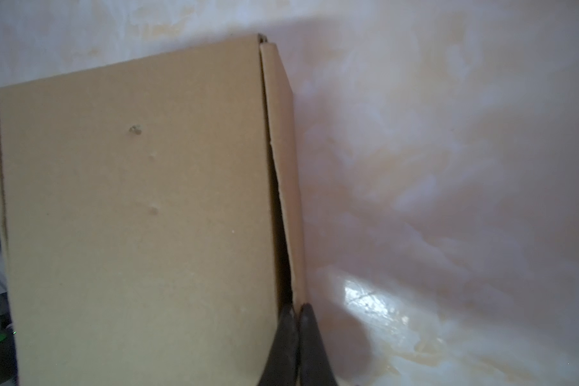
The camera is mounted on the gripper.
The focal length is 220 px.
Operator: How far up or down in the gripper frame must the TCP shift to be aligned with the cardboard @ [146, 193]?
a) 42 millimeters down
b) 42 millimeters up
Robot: b)
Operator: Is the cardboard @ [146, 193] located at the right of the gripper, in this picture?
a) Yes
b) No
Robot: b)
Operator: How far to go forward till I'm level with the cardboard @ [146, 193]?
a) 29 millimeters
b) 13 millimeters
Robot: a)
